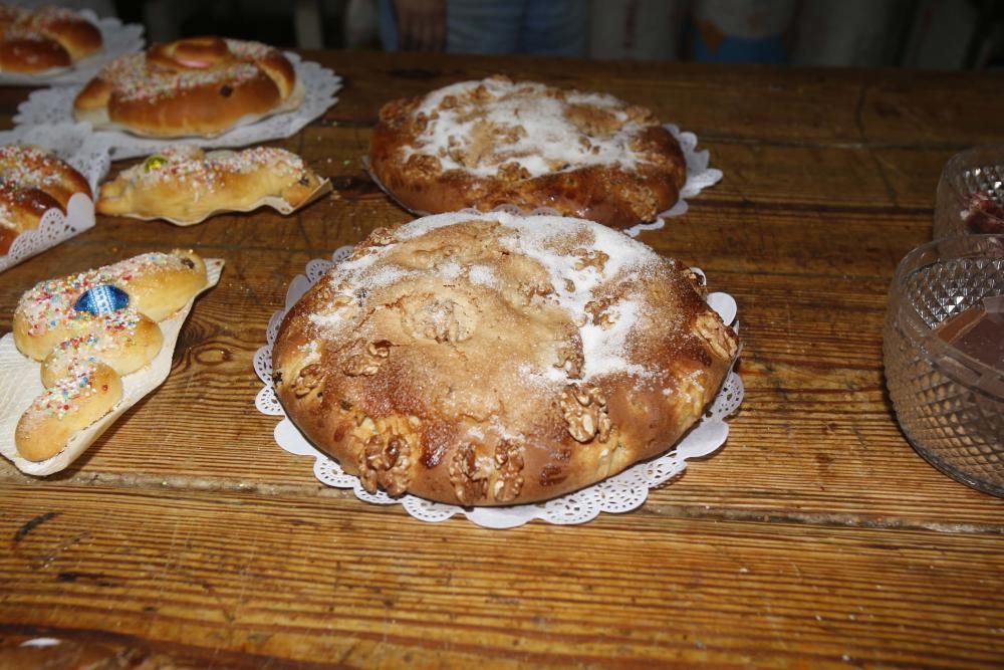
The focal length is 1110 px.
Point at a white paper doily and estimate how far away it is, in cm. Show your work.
Location: (515, 515)
Edge pixels: (258, 407), (712, 451)
Size in pixels = √((712 - 258)² + (451 - 407)²) = 456 px
Real size ≈ 30.0 cm
Distance = focal length × real size / size in pixels = 1110 × 30.0 / 456 = 73.0 cm
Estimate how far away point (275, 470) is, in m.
0.743
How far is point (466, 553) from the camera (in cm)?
68.8
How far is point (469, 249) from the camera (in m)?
0.812
